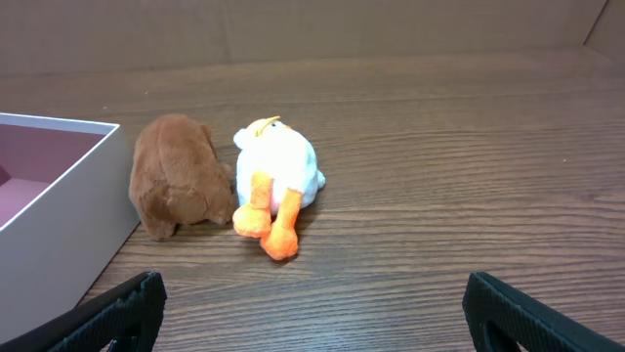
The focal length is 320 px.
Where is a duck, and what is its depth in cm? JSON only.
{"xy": [280, 180], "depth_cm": 26.5}
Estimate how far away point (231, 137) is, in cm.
40.5
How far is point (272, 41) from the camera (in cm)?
56.2
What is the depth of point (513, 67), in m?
0.53
